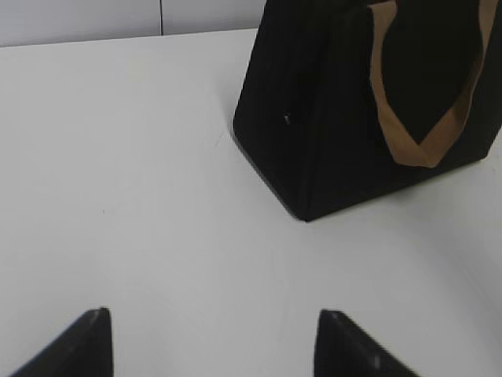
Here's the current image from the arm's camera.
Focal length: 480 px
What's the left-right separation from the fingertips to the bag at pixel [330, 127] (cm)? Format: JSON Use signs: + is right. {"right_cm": 10.3}
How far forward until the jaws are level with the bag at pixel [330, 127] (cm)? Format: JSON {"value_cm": 30.7}
